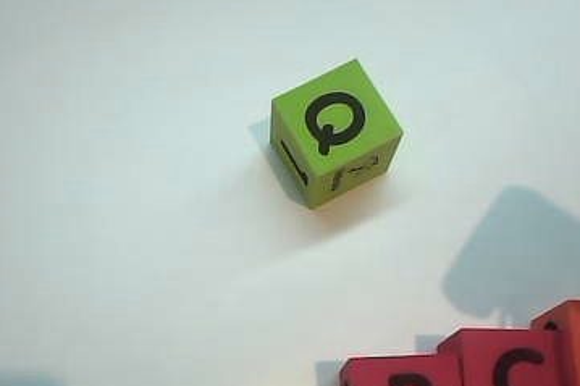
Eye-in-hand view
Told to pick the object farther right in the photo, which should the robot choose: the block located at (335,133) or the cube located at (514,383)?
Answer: the cube
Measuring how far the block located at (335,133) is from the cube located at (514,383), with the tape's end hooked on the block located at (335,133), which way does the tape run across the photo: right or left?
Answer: right
